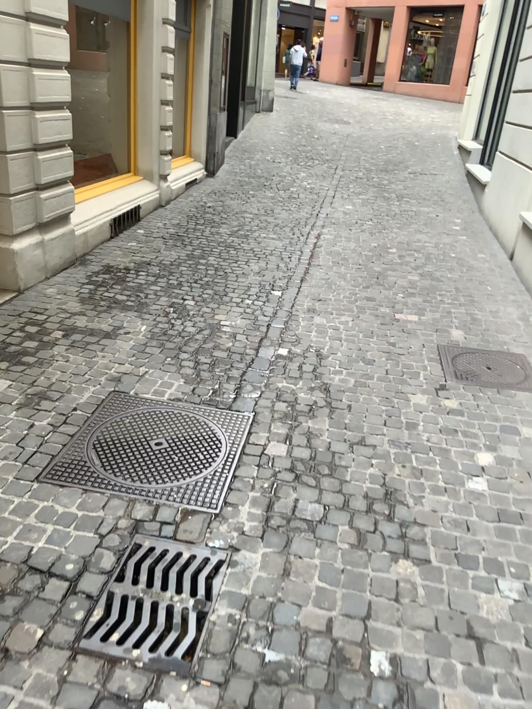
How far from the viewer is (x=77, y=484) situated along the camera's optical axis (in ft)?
8.23

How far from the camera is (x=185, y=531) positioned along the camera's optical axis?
233cm

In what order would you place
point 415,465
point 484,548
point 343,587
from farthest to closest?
point 415,465 → point 484,548 → point 343,587

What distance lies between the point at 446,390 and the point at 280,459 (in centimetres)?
127

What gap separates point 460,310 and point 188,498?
3075 mm

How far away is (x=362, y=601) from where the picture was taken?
81.2 inches

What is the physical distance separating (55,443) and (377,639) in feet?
5.45

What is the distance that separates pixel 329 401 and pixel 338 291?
1815mm

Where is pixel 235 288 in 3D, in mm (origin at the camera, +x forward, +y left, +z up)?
(4820, 241, 481)

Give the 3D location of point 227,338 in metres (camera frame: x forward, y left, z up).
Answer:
(4.00, 0.26, 0.06)

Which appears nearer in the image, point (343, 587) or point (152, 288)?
point (343, 587)

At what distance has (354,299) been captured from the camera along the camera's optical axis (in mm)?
4805

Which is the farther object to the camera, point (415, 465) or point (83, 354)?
point (83, 354)

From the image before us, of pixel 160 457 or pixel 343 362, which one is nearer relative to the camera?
pixel 160 457

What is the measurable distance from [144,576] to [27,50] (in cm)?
372

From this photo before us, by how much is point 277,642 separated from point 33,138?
12.6ft

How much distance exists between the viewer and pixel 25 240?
4355mm

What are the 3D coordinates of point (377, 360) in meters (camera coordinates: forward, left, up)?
(3.84, -0.73, -0.09)

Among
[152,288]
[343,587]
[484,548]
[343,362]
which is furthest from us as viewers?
[152,288]

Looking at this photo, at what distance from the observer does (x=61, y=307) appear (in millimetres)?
4207

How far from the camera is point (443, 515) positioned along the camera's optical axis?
8.23 feet

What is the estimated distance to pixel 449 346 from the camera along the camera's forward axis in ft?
13.4

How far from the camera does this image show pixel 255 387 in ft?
11.3
